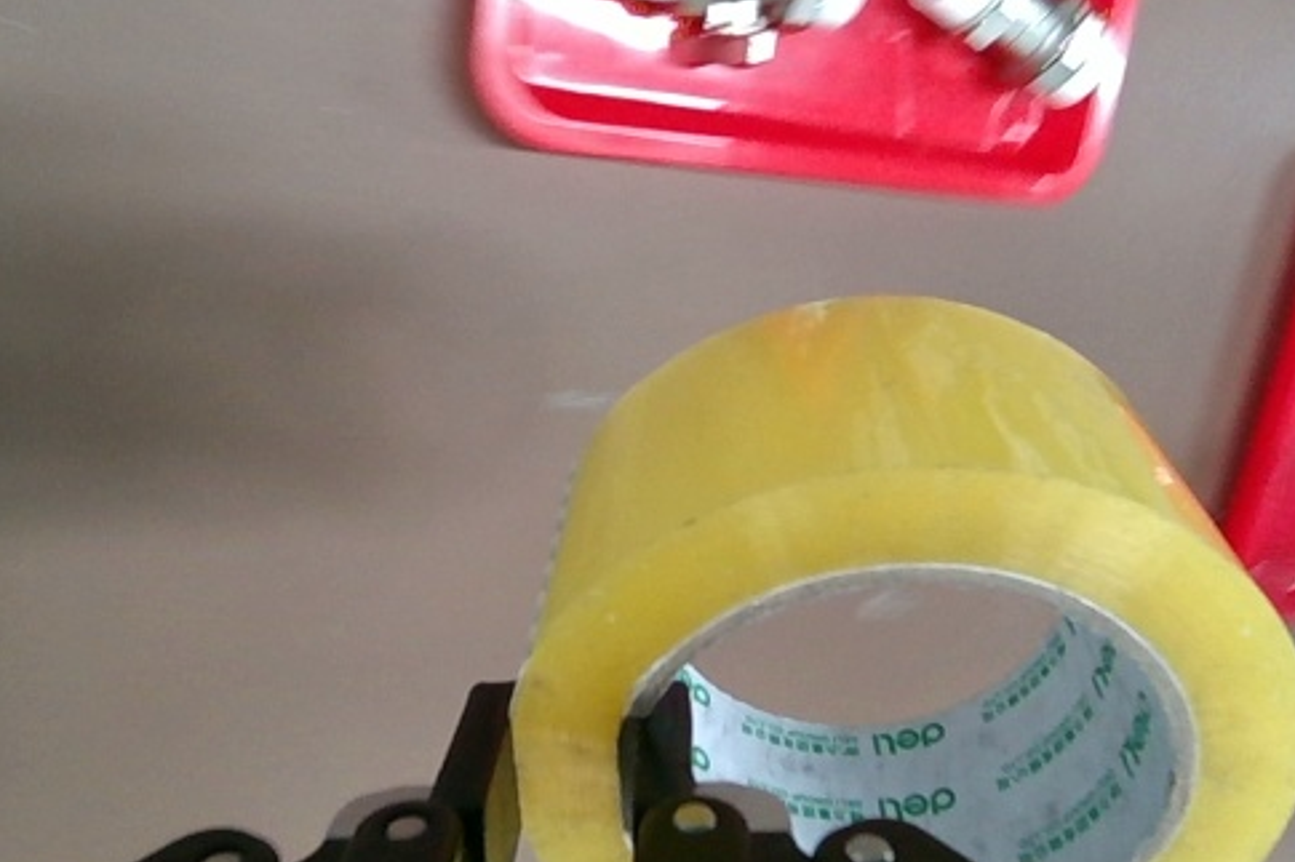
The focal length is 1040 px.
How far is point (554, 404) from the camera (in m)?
0.490
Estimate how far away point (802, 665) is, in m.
0.599
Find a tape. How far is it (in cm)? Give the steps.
Pixel: (853, 444)
Edge pixels: (543, 605), (1289, 643)
Size in the image = √((1289 - 543)² + (643 - 605)²) = 747 px
Real size ≈ 9.4 cm
Depth = focal length × real size / size in the image = 1040 × 9.4 / 747 = 13.1 cm
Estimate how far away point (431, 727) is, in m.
0.514
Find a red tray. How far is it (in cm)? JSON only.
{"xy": [882, 100], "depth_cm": 50.4}
